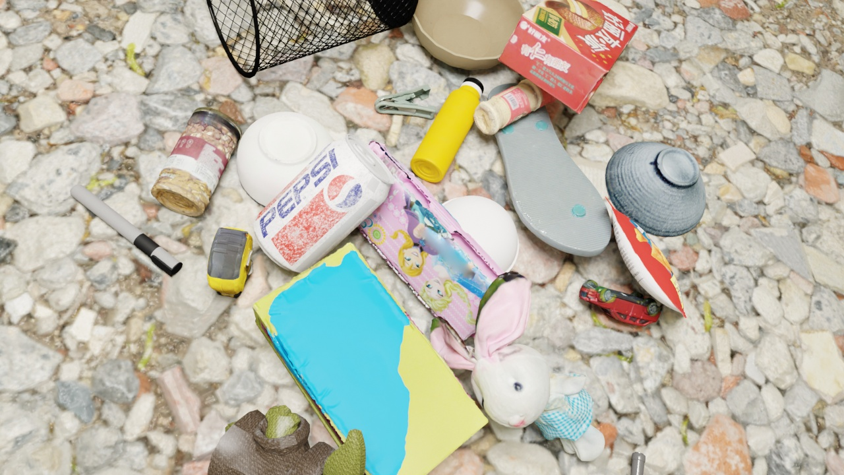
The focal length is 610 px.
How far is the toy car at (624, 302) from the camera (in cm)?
67.6
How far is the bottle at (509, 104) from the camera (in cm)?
72.9
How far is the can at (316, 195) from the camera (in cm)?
60.7
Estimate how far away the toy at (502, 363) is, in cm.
57.4
